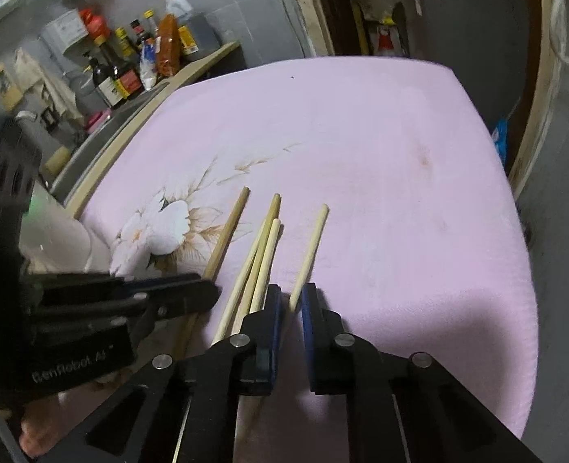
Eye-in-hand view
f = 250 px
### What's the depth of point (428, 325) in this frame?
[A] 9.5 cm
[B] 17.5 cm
[A]

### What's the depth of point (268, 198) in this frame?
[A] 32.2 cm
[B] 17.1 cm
[B]

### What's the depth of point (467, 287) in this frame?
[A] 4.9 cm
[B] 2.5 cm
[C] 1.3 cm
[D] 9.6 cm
[D]

